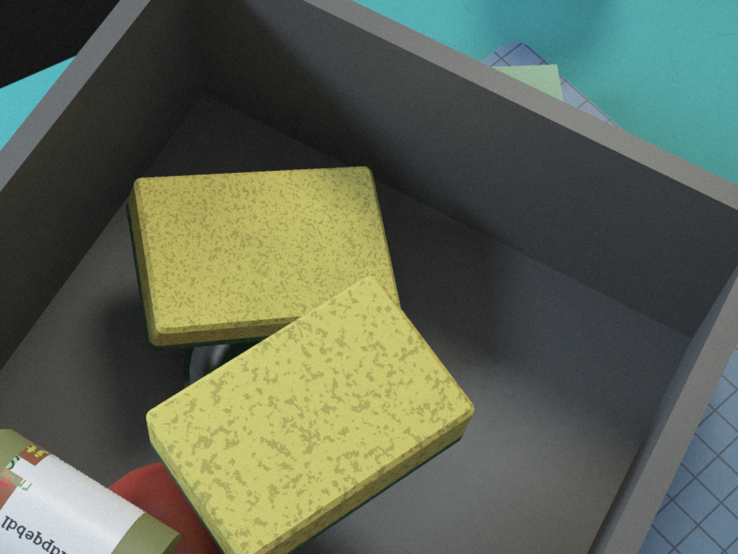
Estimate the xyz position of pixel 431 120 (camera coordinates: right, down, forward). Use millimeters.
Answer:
(29, -72, 672)

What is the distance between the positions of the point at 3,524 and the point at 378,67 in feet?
0.874

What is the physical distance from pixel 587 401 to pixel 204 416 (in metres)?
0.215

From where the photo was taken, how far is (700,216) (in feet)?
2.055

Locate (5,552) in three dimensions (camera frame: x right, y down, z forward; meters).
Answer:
(-0.129, 0.097, 0.517)

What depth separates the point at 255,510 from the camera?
0.544m

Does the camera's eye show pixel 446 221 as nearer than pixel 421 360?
No

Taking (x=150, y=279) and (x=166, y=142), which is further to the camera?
(x=166, y=142)

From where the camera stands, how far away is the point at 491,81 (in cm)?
63.2

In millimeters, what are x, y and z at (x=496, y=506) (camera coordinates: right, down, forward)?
(58, 105, 668)

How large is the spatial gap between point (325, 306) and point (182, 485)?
8.9cm

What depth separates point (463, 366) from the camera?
2.291 feet

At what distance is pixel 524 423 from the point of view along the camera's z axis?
0.687 m

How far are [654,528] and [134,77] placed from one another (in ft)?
1.032

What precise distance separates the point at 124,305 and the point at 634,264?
0.243 metres

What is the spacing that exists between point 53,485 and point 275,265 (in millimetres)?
168

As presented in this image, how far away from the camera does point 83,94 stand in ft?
2.047

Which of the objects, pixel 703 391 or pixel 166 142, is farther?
pixel 166 142

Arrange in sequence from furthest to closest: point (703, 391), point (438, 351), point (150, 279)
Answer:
1. point (438, 351)
2. point (150, 279)
3. point (703, 391)

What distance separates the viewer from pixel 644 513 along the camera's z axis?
54.7 centimetres

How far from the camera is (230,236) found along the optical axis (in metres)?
0.654

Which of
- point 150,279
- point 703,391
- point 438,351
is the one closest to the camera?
point 703,391

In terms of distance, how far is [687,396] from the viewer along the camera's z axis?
1.871 feet
